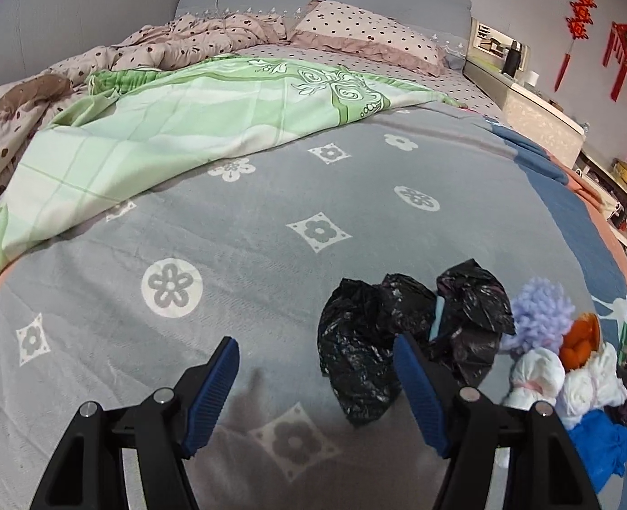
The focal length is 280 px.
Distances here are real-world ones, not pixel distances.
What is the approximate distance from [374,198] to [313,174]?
0.065m

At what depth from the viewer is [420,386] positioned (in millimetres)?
84

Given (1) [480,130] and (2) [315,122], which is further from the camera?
(1) [480,130]

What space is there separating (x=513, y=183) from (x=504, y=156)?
0.095m

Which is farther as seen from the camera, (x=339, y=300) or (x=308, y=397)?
(x=339, y=300)

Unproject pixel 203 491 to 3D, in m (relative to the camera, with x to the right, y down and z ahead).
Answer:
(-0.055, 0.115, 0.092)

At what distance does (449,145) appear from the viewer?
35.7cm

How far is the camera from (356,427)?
126 millimetres

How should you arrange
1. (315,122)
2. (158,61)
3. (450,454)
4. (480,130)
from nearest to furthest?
(450,454) → (315,122) → (480,130) → (158,61)

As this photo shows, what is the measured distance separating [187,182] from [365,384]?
23.0 cm

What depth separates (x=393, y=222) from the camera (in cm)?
23.1

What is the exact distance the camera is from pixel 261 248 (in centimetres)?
20.0

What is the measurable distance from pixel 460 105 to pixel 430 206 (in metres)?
0.571

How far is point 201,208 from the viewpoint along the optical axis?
22.1 centimetres

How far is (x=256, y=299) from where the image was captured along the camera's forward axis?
0.566ft

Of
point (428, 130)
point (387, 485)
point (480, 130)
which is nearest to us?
point (387, 485)

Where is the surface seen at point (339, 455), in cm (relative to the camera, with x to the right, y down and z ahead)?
(1.3, 10.1, 11.5)

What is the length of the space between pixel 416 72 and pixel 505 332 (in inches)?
49.80

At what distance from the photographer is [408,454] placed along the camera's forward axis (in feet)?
0.377

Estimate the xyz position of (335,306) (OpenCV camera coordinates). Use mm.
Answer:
(13, 29, 157)

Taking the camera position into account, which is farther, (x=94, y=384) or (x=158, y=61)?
(x=158, y=61)

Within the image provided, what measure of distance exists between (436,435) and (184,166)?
279 millimetres

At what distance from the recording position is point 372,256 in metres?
0.205
